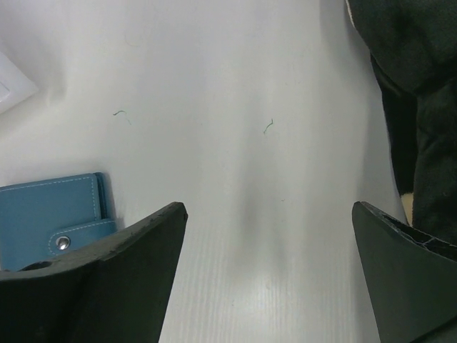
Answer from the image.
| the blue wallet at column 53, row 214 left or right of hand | left |
